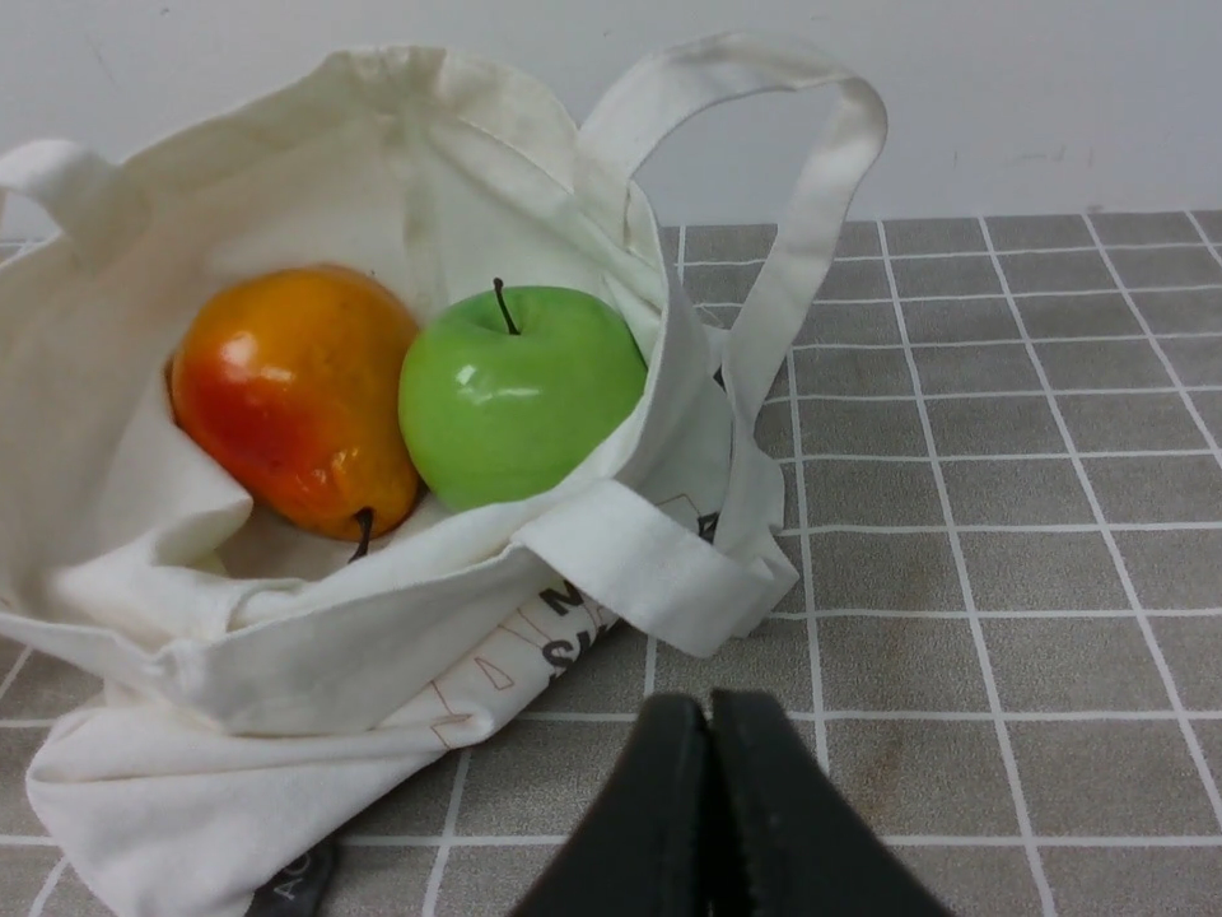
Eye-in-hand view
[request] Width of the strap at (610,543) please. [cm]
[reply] 2.5 centimetres
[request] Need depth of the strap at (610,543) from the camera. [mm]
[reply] 262 millimetres
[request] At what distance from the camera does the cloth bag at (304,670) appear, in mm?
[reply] 277 millimetres
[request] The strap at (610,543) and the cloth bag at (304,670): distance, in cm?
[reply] 8.1 centimetres
